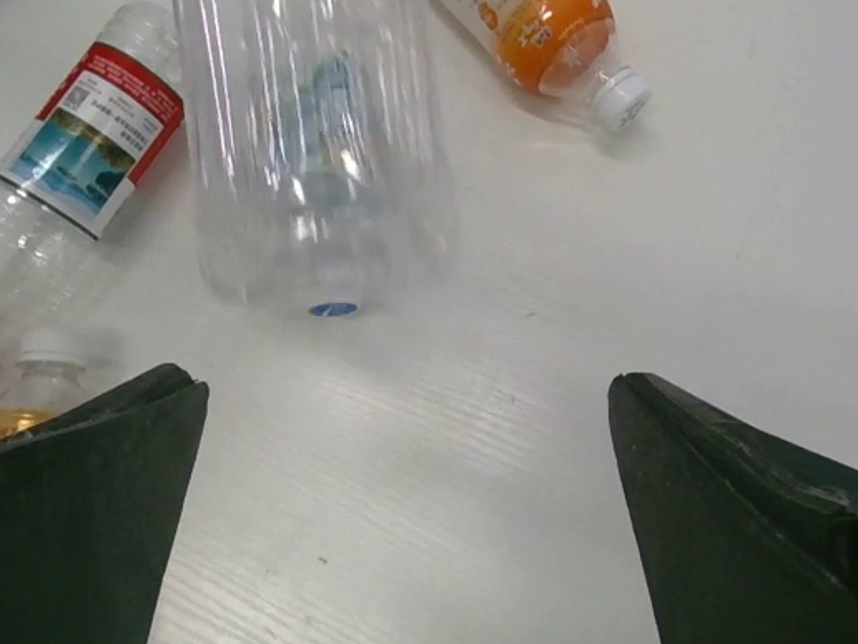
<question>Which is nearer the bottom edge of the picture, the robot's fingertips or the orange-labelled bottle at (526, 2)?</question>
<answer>The robot's fingertips.</answer>
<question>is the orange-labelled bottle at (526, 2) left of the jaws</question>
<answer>No.</answer>
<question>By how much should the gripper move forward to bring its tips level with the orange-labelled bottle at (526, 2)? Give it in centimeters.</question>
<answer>27.5 cm.</answer>
